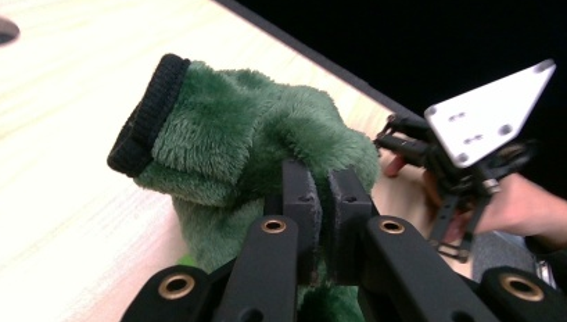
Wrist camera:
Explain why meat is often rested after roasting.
Resting lets the juices settle so that less is lost when the meat is cut.
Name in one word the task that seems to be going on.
Folding
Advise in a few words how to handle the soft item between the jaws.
Grip gently, avoid snagging the pile
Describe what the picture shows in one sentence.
Black gripper jaws hold a fuzzy green fabric item with a dark ribbed cuff over a light wooden surface, while a hand and another gripper with a white panel appear at the right.
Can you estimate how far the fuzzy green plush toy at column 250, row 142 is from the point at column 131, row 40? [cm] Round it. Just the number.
30
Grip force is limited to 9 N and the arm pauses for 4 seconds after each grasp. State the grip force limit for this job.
The grip force limit is 9 N.
